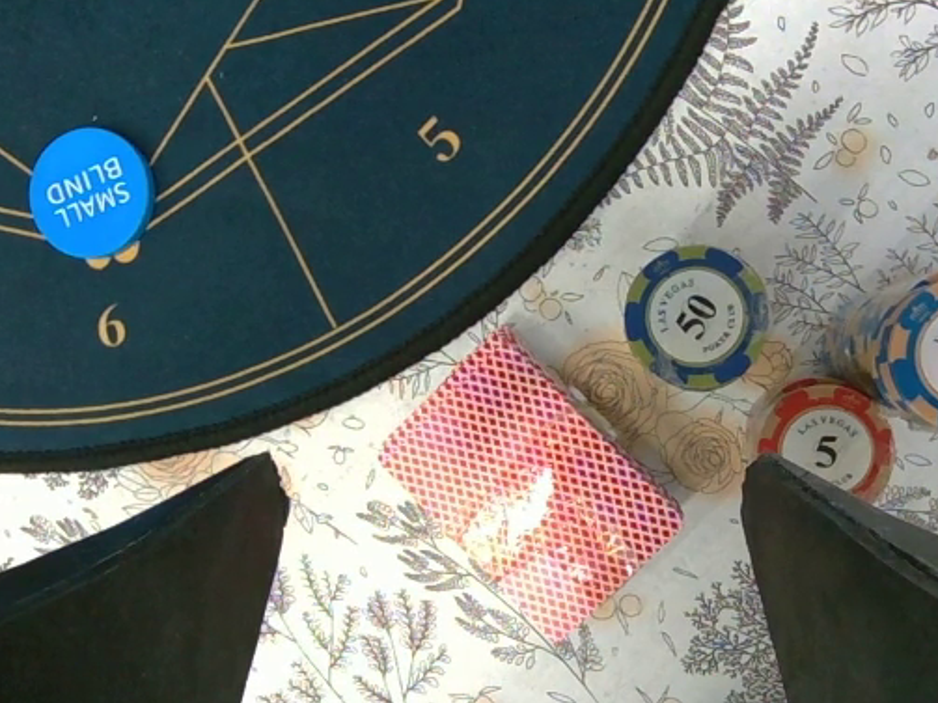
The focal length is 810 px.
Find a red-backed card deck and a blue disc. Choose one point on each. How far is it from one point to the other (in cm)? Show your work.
Red-backed card deck: at (558, 513), depth ≈ 27.7 cm
Blue disc: at (92, 200), depth ≈ 31.0 cm
Offset in the image plane ≈ 21.2 cm
Depth offset = 31.0 - 27.7 = 3.3 cm
Straight-line distance = √(offset in the image plane² + depth offset²) = √(21.2² + 3.3²) = 21.5 cm
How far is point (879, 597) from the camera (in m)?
0.09
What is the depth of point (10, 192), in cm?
31.9
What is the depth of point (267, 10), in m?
0.30
